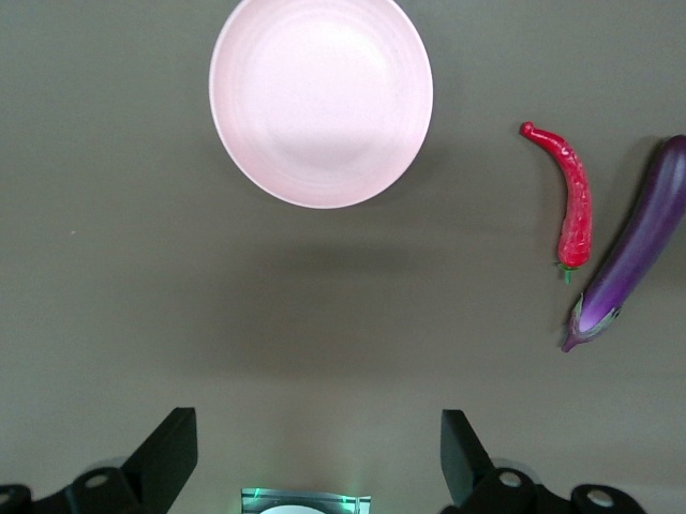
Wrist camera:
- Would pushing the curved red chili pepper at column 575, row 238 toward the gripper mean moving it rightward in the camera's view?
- No
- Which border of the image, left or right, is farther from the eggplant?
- Left
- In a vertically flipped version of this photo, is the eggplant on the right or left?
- Right
